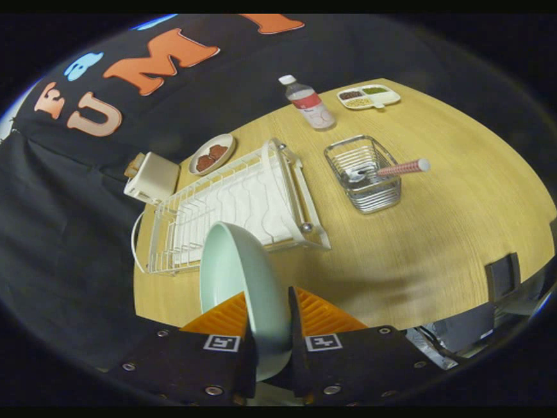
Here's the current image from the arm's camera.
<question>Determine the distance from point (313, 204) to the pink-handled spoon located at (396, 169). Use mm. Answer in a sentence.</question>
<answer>It's about 175 millimeters.</answer>
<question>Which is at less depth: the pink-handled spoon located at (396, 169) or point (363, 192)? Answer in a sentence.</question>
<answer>The pink-handled spoon located at (396, 169) is closer to the camera.</answer>
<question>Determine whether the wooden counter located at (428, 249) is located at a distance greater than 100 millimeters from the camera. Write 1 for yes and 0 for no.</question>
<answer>1</answer>
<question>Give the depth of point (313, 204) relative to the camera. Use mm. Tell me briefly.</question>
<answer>Roughly 353 millimeters from the viewpoint.</answer>
